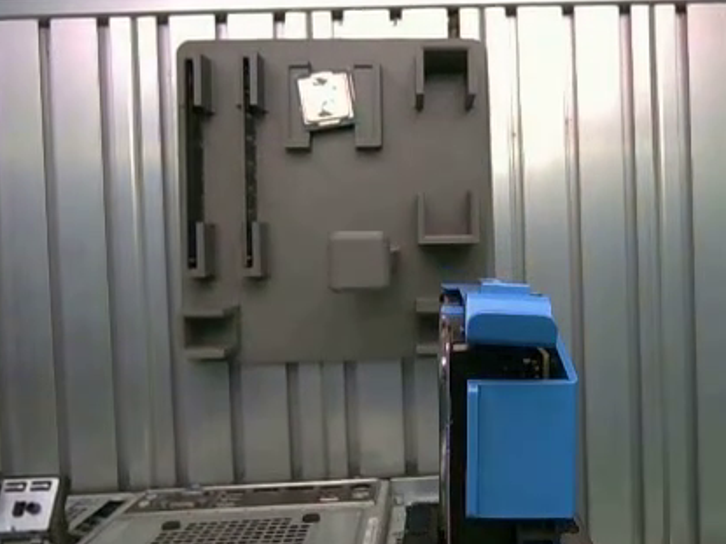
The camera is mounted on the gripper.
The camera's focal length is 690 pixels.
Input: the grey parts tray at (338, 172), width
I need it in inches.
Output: approx. 8.0 inches
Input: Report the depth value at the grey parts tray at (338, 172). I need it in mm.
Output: approx. 468 millimeters
